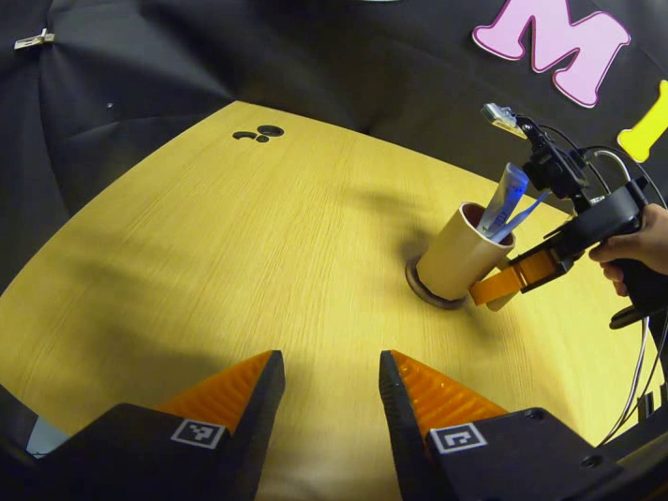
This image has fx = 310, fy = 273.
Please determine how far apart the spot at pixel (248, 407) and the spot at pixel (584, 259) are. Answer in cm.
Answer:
77.2 centimetres
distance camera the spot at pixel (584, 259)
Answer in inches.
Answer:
21.2 inches
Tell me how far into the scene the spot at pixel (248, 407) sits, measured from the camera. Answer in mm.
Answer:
95 millimetres
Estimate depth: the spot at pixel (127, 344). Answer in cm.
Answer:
21.0 centimetres
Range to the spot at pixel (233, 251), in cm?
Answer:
32.6 centimetres
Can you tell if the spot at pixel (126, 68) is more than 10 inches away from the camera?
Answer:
yes
